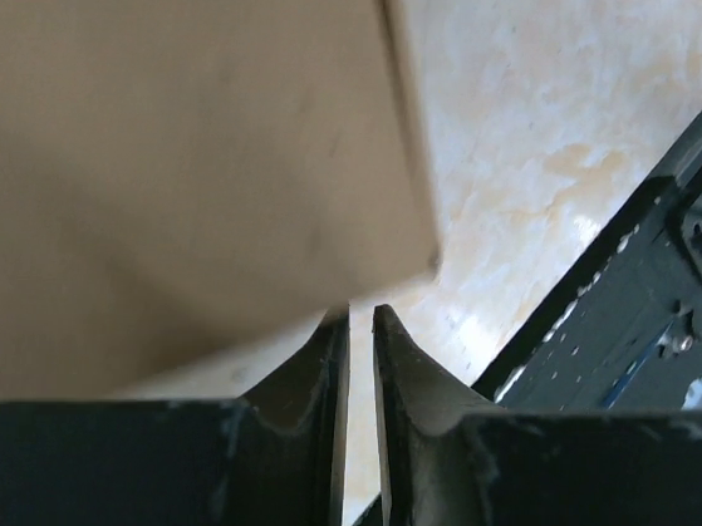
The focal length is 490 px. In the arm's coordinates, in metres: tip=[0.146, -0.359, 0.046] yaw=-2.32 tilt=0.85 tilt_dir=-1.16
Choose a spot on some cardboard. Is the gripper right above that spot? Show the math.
Cardboard: pixel (191, 160)
Where the gripper would land: (326, 295)
Error right in the picture: about -0.046 m
Error up in the picture: about 0.050 m
Picture right, in the arm's axes = (cos(yaw), sin(yaw)) = (cos(-2.32), sin(-2.32)) = (-0.681, -0.732)
Picture up, in the arm's axes = (-sin(yaw), cos(yaw)) = (0.732, -0.681)
Move = error right * picture right + error up * picture up = -0.046 * (-0.681, -0.732) + 0.050 * (0.732, -0.681) = (0.068, 0.000) m
Target = tip + move = (0.146, -0.359) + (0.068, 0.000) = (0.214, -0.359) m
Length of the move = sqrt(0.068^2 + 0.000^2) = 0.068 m
Lined up (within 0.02 m)? 0.068 >= 0.02, so no
